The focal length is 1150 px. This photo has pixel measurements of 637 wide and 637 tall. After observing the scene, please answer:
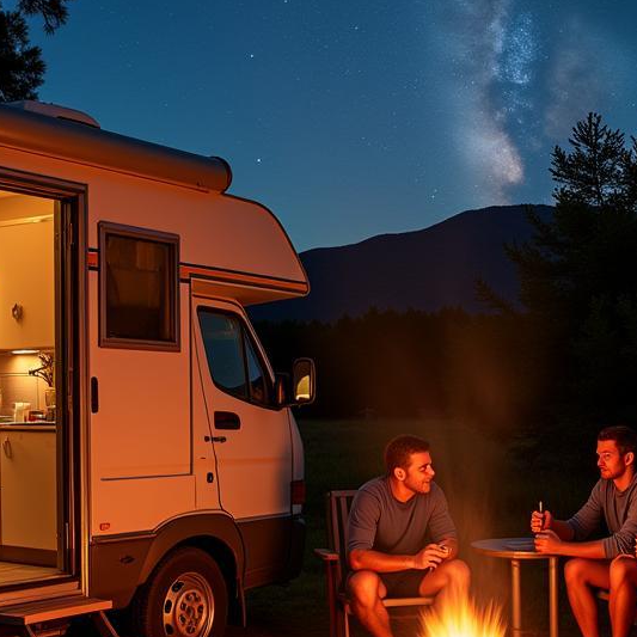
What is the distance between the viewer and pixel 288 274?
775cm

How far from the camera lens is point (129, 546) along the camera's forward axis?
20.4 ft

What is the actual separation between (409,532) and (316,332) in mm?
45265

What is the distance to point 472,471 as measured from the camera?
20.4 metres

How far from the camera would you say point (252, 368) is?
7363mm

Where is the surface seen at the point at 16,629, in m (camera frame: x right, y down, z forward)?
(-1.40, 1.45, 5.45)

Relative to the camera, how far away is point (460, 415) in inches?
788

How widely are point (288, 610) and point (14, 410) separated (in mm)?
2911

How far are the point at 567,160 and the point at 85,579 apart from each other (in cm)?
1432

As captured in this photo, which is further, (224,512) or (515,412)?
(515,412)

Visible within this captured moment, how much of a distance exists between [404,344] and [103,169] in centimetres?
4478

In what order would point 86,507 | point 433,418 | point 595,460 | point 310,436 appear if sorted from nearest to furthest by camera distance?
point 86,507, point 595,460, point 310,436, point 433,418

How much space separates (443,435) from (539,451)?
44.0 ft

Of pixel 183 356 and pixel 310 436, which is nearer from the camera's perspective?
pixel 183 356

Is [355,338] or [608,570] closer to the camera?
[608,570]

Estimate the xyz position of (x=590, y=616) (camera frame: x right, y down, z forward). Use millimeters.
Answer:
(1503, 1641, 6312)

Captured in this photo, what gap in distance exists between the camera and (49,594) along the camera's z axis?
585 centimetres

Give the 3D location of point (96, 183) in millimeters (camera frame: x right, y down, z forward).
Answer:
(-1189, -725, 6214)

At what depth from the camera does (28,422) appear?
23.4 feet

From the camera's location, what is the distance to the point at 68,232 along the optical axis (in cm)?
610

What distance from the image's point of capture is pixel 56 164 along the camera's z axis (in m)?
6.00

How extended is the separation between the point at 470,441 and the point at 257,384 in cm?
2186

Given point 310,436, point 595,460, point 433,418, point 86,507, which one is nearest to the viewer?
point 86,507
